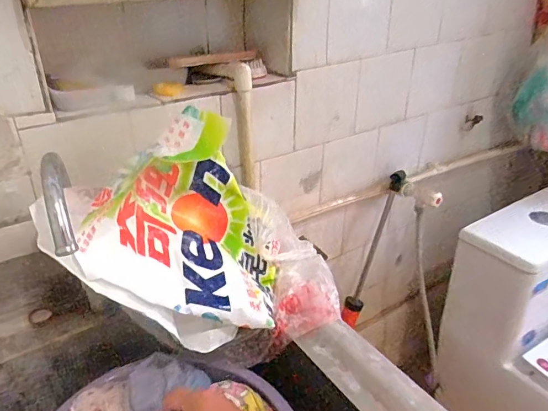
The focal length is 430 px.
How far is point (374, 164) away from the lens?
0.958 meters

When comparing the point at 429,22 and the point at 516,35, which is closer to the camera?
the point at 429,22

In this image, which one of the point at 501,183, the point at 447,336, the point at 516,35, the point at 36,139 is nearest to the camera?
the point at 36,139

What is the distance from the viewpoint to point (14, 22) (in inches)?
18.78

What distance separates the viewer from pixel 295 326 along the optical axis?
1.899ft

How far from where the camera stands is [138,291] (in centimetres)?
49.6

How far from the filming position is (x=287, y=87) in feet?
2.410

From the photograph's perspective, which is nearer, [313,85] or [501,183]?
[313,85]

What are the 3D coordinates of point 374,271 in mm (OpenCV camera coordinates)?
(270, 178, 1200)

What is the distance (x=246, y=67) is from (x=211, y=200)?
212 mm

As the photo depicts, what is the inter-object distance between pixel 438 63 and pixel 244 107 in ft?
1.491

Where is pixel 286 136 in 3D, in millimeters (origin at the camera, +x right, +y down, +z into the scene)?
(21, -126, 787)

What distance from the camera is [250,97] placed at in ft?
2.237

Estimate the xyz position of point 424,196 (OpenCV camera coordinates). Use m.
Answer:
(0.314, -0.020, 0.934)

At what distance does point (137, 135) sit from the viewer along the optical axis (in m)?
0.620

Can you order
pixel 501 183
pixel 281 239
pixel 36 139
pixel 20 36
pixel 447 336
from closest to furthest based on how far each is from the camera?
pixel 20 36
pixel 36 139
pixel 281 239
pixel 447 336
pixel 501 183

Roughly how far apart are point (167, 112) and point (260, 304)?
313 millimetres

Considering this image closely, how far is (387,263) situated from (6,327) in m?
0.912

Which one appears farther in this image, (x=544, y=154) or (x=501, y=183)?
(x=501, y=183)

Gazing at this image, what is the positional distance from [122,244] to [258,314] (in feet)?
0.623

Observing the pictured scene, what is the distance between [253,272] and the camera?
0.629m

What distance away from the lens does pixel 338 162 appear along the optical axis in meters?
0.897

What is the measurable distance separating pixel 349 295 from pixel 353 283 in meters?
0.031
